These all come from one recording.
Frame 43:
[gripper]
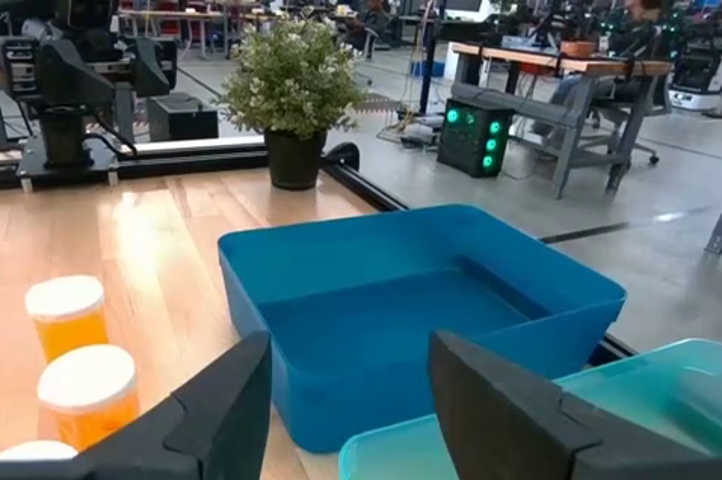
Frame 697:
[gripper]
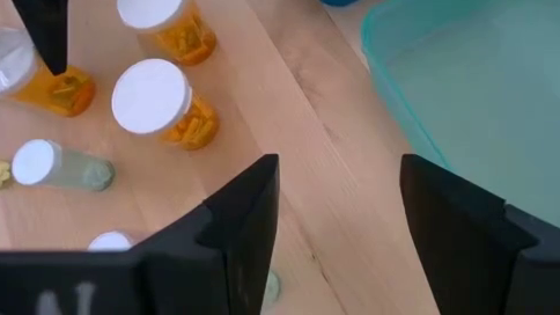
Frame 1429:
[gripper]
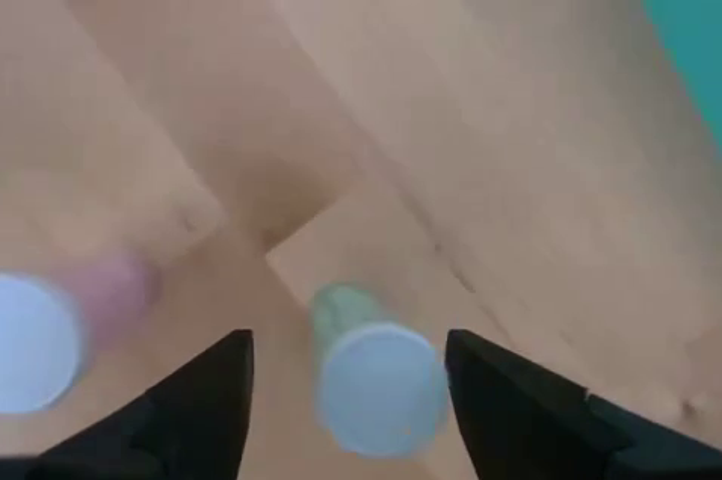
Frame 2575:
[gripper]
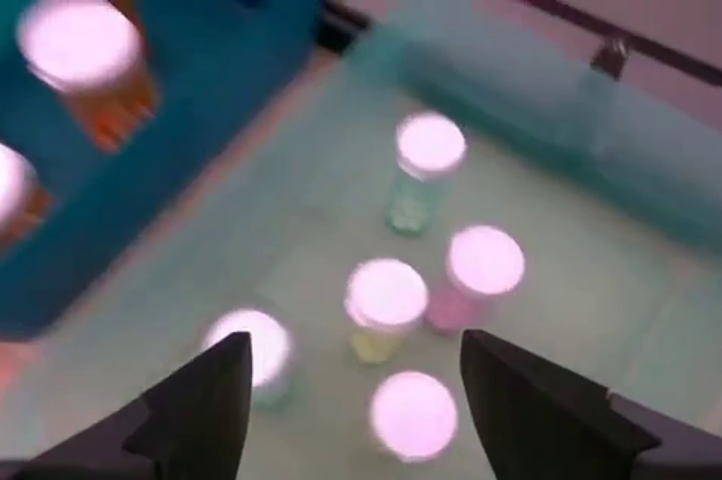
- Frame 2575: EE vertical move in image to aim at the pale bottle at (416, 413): Down
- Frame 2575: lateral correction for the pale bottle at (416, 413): Right
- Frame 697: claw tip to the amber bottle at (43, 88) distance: 227 mm
